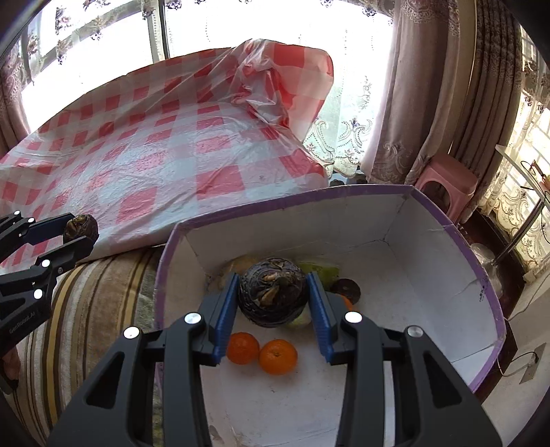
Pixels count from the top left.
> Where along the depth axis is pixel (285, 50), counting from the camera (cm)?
~28.6 cm
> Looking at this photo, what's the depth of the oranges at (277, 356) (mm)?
~186 mm
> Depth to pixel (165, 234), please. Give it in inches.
~7.9 in
